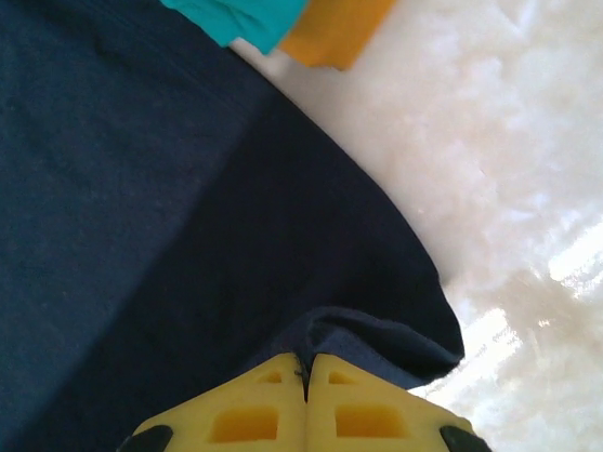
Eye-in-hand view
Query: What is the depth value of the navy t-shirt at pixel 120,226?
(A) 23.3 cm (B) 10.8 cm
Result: (A)
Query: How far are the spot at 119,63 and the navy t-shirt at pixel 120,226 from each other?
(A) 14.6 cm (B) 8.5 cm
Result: (B)
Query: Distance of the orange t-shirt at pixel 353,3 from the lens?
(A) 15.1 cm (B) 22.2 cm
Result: (A)
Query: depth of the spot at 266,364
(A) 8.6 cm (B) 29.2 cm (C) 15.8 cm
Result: (A)
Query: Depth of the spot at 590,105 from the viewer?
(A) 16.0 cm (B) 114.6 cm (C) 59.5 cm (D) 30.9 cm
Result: (A)
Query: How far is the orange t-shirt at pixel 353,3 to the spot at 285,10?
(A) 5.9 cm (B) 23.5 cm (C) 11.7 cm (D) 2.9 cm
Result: (D)
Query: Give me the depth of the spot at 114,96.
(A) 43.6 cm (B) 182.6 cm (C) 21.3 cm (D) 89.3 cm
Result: (C)
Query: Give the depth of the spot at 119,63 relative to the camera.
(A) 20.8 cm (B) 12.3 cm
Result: (A)
